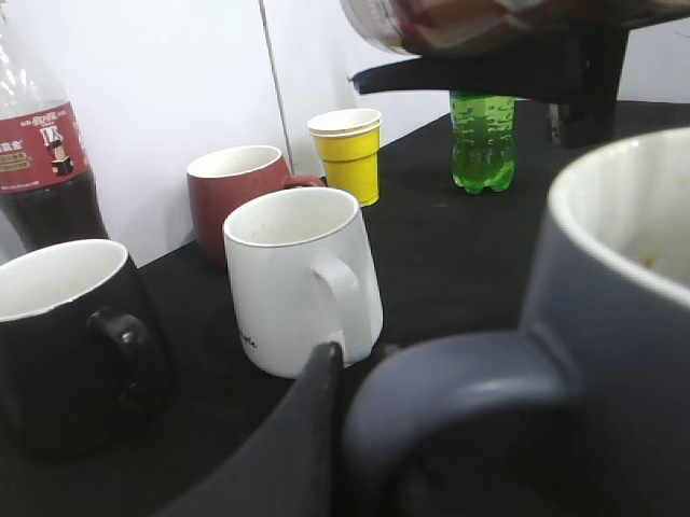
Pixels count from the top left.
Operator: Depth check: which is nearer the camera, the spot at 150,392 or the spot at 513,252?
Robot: The spot at 150,392
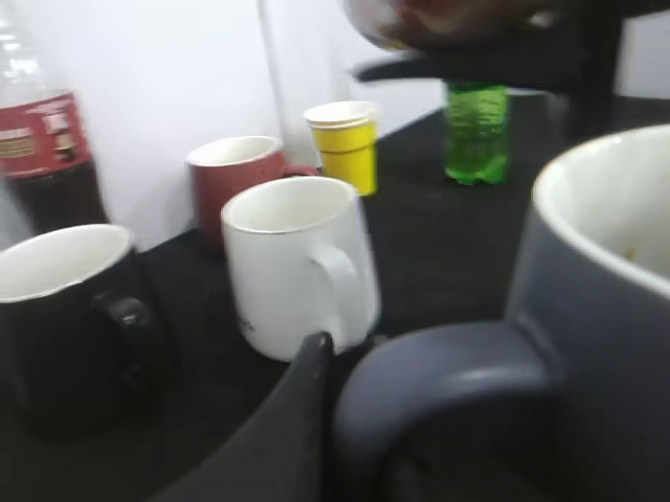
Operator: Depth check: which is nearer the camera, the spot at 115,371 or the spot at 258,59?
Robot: The spot at 115,371
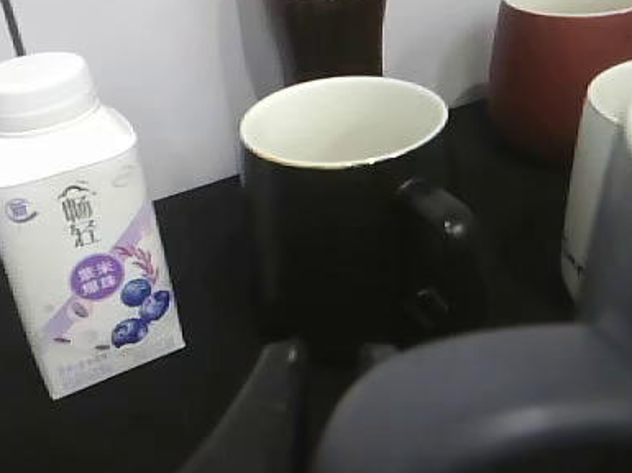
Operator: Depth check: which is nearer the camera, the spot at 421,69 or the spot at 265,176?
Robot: The spot at 265,176
